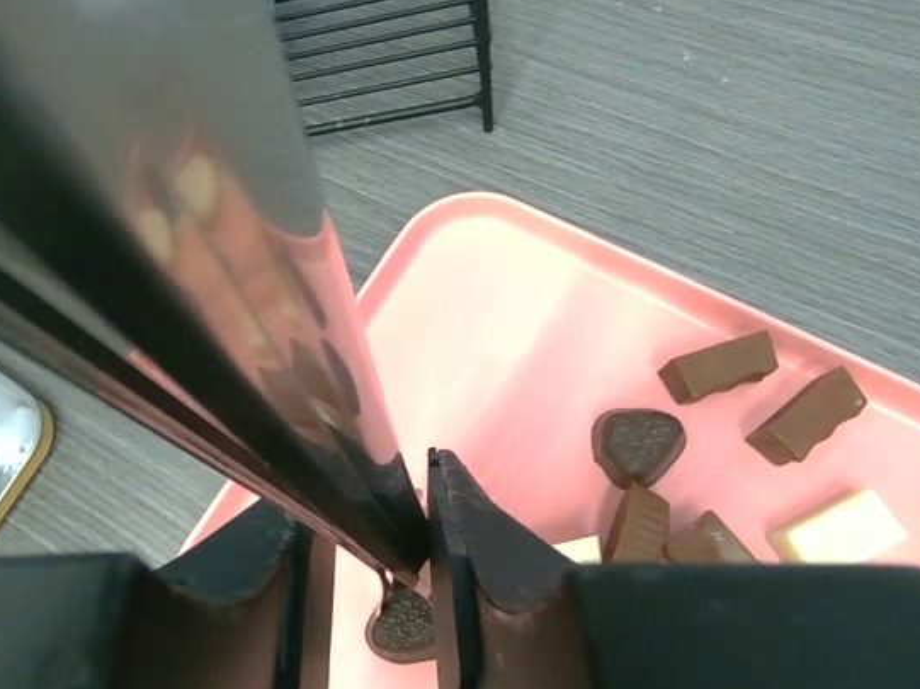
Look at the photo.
gripper approach offset of the pink tray at (517,364) = 9.3cm
viewer distance to the heart-shaped chocolate at (402,623) = 22.7cm
the pink tray at (517,364) lateral offset from jaws = 4.9cm to the right
fingertip-to-heart-shaped chocolate at (402,623) lateral offset = 0.3cm to the right
